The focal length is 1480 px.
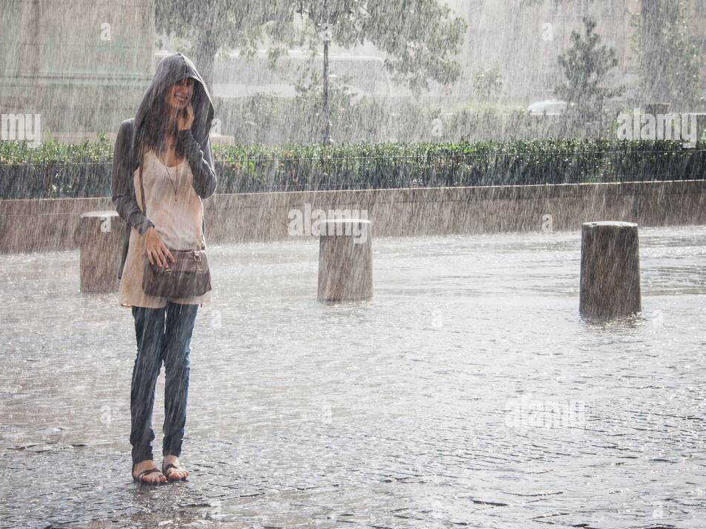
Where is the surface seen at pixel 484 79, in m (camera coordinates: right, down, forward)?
(5.29, -7.47, 59.82)

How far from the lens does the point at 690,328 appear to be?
12035mm

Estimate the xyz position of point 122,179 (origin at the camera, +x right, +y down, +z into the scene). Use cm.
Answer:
(-107, -39, 682)

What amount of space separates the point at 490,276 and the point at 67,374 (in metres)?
7.20

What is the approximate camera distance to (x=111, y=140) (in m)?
24.0

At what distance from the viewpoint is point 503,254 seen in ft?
61.9

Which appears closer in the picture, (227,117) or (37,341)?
(37,341)

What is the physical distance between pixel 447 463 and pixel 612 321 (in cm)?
555

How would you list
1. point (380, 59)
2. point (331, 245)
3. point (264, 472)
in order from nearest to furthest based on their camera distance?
point (264, 472)
point (331, 245)
point (380, 59)

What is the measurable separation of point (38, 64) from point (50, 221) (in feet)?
18.9

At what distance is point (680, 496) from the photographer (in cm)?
650

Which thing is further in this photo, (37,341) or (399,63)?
(399,63)

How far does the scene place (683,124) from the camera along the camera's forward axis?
4225cm

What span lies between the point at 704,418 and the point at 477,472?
1907 mm

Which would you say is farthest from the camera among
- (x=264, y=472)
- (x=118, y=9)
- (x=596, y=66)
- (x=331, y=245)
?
(x=596, y=66)

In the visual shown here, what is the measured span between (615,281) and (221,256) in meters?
7.13

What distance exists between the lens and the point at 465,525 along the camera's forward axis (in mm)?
6029

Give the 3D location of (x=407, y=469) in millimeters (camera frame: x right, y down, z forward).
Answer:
(262, 984, 7123)

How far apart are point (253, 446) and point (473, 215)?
15245 millimetres

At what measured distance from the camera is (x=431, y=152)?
2349 centimetres

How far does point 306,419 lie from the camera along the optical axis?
8.34 meters

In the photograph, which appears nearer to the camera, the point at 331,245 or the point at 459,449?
the point at 459,449

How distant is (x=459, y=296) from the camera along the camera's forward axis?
1431cm
